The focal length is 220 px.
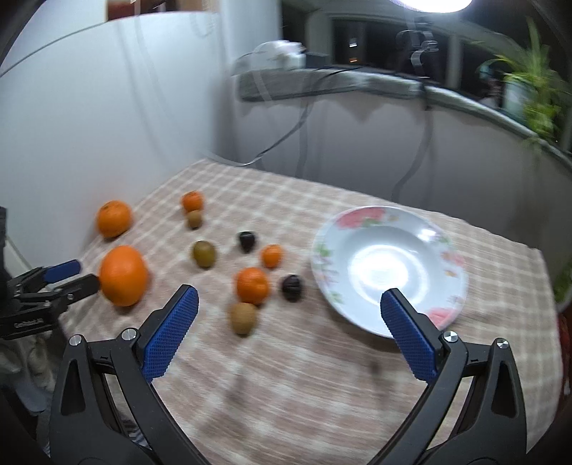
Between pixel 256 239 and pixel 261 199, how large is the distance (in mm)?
99

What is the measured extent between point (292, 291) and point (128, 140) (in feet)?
1.35

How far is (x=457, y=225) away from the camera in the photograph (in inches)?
11.41

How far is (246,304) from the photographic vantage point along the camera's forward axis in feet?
0.64

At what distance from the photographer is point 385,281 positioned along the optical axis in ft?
0.74

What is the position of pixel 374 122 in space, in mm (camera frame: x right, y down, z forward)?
(185, -222, 407)

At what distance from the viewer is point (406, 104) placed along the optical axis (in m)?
0.35

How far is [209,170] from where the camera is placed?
452mm

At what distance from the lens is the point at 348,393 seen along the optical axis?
14.3 centimetres

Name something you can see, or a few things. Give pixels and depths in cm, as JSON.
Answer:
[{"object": "small fruits", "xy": [252, 285], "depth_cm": 20.6}, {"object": "big orange", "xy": [123, 275], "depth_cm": 18.9}, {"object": "white flowered plate", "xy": [387, 268], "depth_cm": 23.7}]

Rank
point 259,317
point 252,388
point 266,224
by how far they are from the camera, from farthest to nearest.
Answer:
point 266,224
point 259,317
point 252,388

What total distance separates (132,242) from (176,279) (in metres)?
0.13

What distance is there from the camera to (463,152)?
33.8 cm

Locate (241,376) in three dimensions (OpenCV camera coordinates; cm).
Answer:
(-4.1, 13.3, 15.9)

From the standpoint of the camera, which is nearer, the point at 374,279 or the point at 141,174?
the point at 374,279

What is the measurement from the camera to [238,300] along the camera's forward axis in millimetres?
223

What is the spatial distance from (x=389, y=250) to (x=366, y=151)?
0.953 ft

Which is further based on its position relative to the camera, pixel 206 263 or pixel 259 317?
pixel 206 263
